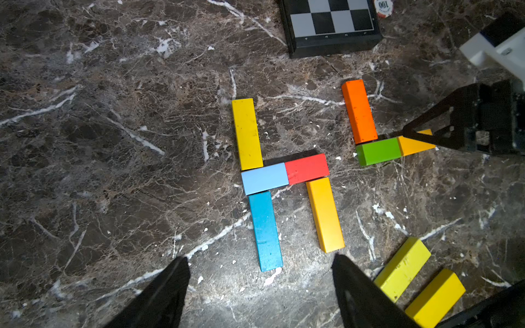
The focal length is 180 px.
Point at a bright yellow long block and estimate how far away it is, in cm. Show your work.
Position in the image: (247, 132)
Edge pixels: (241, 99), (252, 168)
Apparent span = sqrt((252 - 241)**2 + (168 - 99)**2) = 70 px
Real span ~ 9.0 cm
Depth = focal length * real span / apparent span = 180 * 9.0 / 70 = 23.1 cm
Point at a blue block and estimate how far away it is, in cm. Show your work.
Position in the image: (265, 227)
Edge pixels: (255, 233), (276, 229)
Apparent span = sqrt((276 - 255)**2 + (233 - 229)**2) = 21 px
Real span ~ 2.8 cm
Depth = focal length * real span / apparent span = 180 * 2.8 / 21 = 24.0 cm
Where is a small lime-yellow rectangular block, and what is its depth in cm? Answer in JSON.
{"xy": [403, 267], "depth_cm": 25.7}
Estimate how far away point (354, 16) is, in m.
0.275
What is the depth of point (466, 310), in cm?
27.9
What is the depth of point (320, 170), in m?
0.254
